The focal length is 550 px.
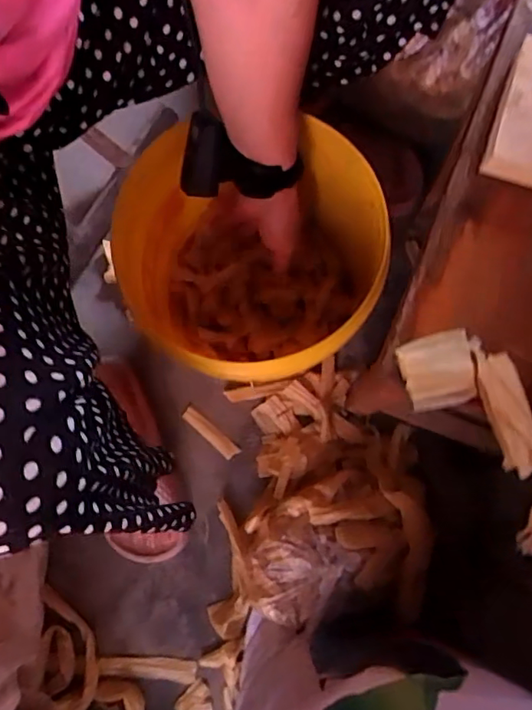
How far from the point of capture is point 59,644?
2.160 ft

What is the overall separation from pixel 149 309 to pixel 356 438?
0.301 meters

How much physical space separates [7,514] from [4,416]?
0.151 feet

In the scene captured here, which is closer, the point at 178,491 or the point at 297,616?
the point at 297,616

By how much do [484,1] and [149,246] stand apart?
389 millimetres

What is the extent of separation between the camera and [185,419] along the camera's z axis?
0.711 meters

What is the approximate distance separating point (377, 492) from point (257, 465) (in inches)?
5.92

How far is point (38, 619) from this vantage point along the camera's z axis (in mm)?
604

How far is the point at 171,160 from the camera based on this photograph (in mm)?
560

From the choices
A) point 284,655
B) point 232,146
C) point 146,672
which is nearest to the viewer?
point 232,146

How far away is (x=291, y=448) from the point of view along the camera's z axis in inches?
26.71

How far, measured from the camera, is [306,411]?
697 mm

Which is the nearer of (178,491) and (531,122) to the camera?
(531,122)

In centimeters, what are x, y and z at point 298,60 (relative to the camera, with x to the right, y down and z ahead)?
(2.3, -21.0, 39.4)

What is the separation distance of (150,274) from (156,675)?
0.481 m

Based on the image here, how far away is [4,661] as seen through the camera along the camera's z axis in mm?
517

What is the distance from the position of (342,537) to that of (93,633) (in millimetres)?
326

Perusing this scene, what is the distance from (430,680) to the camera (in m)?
0.371

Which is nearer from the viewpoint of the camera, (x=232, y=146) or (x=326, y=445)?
(x=232, y=146)

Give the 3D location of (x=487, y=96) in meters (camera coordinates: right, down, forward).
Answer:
(0.127, -0.148, 0.315)

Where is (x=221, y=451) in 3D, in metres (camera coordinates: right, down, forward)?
(-0.057, 0.124, 0.702)

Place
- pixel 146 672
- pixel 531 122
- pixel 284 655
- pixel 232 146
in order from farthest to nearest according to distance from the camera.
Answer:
pixel 146 672 > pixel 284 655 > pixel 232 146 > pixel 531 122

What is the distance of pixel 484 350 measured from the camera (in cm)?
28.5
